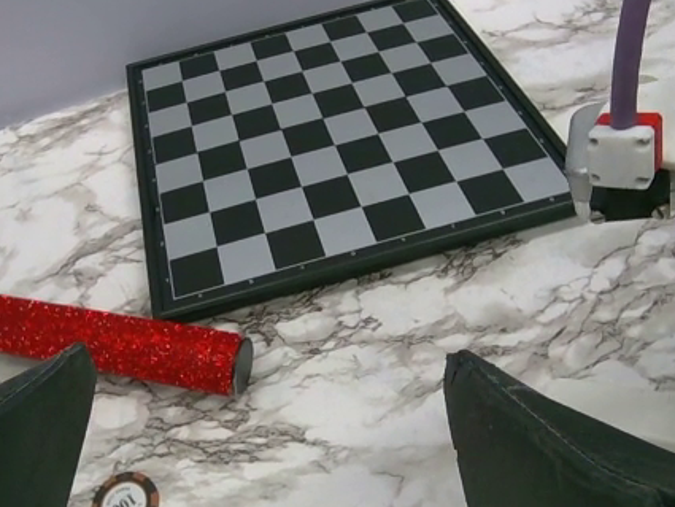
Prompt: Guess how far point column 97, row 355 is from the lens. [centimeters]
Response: 37.8 centimetres

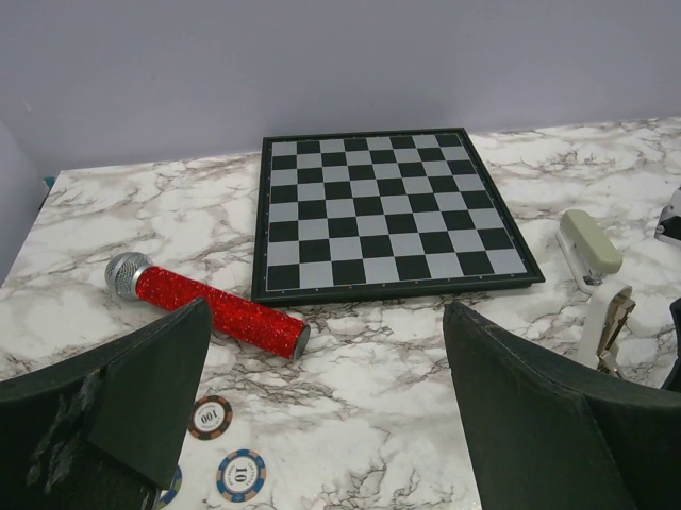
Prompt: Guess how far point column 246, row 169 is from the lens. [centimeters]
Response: 62.3 centimetres

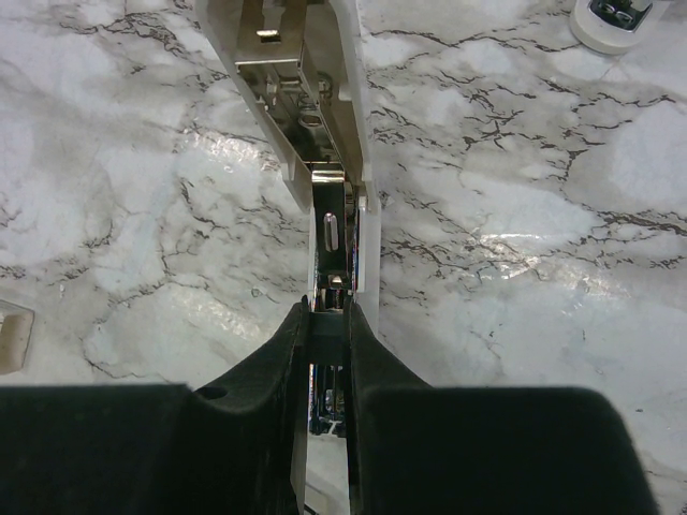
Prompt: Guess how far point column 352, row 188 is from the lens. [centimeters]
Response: 13.7 centimetres

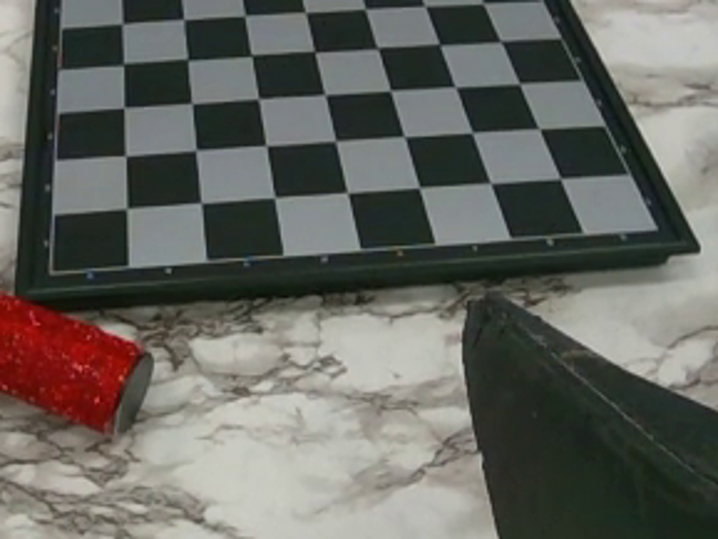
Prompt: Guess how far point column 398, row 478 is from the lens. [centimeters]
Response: 40.9 centimetres

